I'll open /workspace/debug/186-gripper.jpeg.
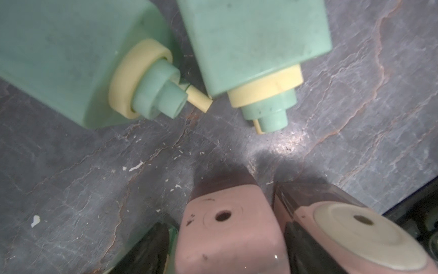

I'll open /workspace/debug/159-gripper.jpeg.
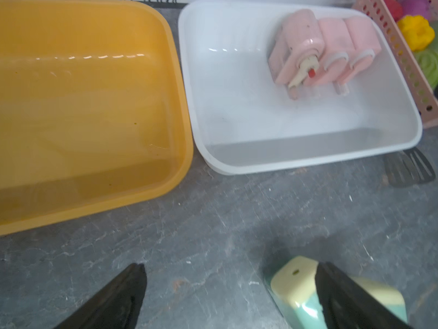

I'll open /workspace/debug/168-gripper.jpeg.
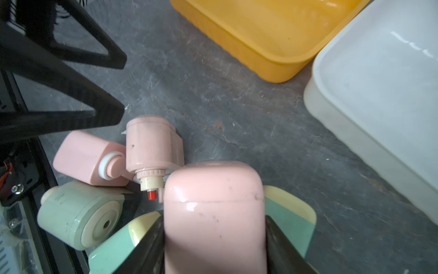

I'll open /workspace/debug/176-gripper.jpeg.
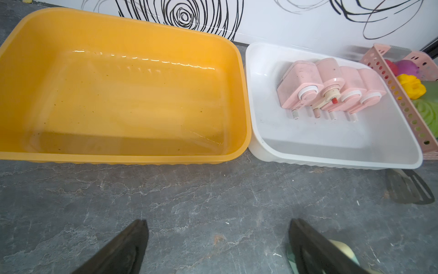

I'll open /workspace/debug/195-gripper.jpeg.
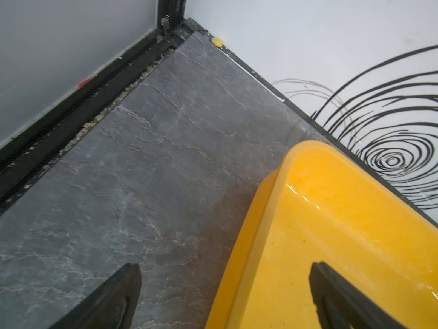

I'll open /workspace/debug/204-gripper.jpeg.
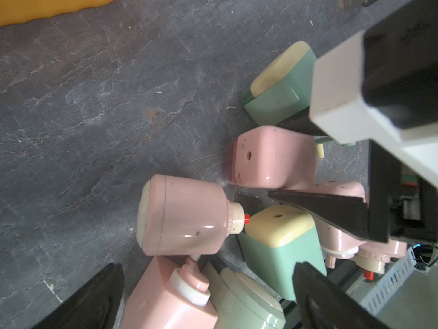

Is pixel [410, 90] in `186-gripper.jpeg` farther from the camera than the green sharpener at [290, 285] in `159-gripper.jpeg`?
No
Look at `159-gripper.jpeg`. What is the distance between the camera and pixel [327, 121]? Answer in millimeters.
328 mm
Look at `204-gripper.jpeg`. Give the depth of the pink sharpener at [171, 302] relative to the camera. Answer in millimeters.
125 mm
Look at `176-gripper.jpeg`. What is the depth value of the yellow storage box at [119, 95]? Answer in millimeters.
289 mm
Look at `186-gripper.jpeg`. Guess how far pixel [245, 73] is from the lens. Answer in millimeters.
61 mm
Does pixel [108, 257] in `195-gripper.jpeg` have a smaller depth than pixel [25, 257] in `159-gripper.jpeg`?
Yes
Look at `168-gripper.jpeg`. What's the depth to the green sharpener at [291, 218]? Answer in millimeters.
145 mm
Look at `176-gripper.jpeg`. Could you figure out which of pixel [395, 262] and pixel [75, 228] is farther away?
Pixel [395, 262]
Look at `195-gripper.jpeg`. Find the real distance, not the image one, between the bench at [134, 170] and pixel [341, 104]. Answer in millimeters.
317 mm
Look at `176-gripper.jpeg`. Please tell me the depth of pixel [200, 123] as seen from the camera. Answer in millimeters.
301 mm
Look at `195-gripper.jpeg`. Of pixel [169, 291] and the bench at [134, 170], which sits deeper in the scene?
The bench at [134, 170]
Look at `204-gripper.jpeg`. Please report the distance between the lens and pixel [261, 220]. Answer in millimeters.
188 mm
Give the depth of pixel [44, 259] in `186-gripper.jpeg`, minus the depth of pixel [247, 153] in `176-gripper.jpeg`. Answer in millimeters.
-143 mm
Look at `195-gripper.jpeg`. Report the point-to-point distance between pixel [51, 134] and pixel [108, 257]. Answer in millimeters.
125 mm
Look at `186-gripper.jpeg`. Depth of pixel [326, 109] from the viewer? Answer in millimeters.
143 mm
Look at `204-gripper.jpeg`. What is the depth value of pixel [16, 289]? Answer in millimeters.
148 mm
